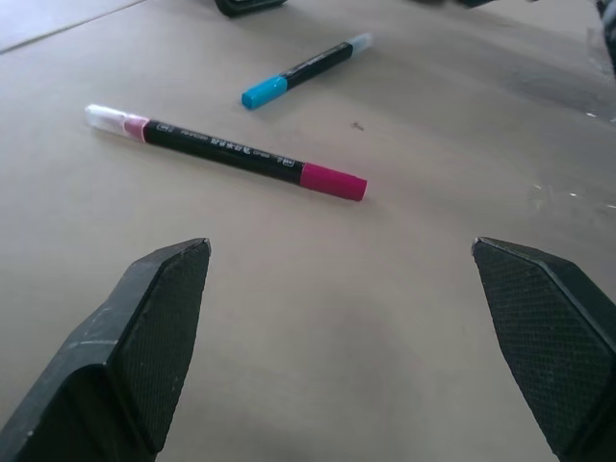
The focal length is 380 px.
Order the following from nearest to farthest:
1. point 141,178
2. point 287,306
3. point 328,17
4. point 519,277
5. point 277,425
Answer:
1. point 519,277
2. point 277,425
3. point 287,306
4. point 141,178
5. point 328,17

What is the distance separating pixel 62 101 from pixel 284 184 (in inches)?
5.22

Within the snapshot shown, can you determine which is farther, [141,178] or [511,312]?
[141,178]

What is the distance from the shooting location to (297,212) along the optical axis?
0.174 m

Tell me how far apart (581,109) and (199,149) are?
27.6 cm

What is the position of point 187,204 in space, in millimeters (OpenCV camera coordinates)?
(-53, -13, 166)

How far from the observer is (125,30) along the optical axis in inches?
10.65

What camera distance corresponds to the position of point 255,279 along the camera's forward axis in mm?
144

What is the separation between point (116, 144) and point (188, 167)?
3.9cm

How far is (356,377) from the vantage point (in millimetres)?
125

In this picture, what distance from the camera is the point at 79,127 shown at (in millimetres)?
191

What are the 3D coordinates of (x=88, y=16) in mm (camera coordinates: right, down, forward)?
(-164, -162, 277)

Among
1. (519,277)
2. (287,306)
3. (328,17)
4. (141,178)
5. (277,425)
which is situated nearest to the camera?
(519,277)

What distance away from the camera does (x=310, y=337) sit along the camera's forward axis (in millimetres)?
132

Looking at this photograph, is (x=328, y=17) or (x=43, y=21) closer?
(x=43, y=21)

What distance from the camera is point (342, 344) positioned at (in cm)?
13.2

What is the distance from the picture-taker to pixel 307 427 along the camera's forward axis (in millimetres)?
111

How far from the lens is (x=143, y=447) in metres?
0.064

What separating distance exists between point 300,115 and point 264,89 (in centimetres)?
2.8

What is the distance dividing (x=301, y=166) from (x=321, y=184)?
14mm

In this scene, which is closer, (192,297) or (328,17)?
(192,297)

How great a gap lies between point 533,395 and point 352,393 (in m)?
0.059

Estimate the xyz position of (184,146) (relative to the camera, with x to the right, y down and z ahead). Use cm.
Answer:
(-6.2, -4.3, 18.7)
